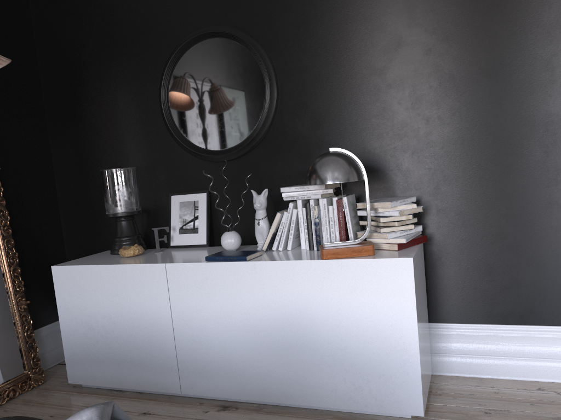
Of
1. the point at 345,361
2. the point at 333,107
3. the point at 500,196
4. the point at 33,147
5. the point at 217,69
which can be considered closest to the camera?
the point at 345,361

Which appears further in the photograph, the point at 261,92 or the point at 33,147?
the point at 33,147

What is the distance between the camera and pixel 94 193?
3.92 meters

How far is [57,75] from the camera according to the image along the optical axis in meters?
3.90

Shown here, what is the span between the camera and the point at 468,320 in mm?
3000

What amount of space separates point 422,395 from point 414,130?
1.53 meters

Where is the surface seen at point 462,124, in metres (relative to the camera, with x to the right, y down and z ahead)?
(1.07, -0.56, 2.87)

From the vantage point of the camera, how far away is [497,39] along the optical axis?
2.74m

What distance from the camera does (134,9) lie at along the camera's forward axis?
356 centimetres

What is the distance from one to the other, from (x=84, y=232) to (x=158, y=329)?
1.41 meters

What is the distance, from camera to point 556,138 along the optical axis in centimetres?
270

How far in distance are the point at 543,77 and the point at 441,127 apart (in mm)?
588

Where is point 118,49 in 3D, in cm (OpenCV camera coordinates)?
(-122, -128, 366)

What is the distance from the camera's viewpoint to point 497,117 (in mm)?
2794

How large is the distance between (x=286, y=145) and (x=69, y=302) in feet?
5.94

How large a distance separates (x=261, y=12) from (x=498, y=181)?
1.85m

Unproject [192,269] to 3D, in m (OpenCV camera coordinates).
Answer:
(-0.53, 0.30, 2.90)

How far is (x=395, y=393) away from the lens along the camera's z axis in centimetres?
255

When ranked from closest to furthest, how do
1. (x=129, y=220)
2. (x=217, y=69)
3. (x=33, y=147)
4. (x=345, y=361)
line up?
1. (x=345, y=361)
2. (x=217, y=69)
3. (x=129, y=220)
4. (x=33, y=147)

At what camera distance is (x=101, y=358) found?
10.7 ft

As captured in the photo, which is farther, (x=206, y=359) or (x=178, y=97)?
(x=178, y=97)

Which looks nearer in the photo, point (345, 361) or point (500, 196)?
point (345, 361)

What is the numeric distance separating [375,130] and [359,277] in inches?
40.2
